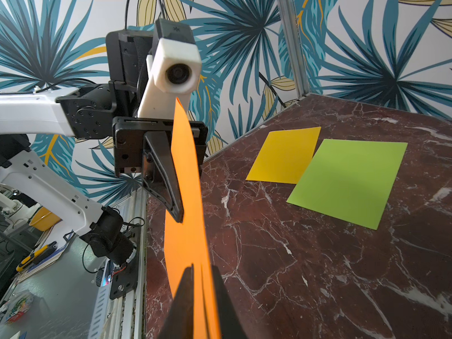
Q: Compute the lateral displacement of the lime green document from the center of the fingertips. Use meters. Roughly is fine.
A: Compared with the fingertips, the lime green document sits off to the side by 0.29 m right.
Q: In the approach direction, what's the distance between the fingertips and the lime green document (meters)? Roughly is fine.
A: Counting only the direction the gripper points, the lime green document is ahead of the jaw tips by 0.27 m.
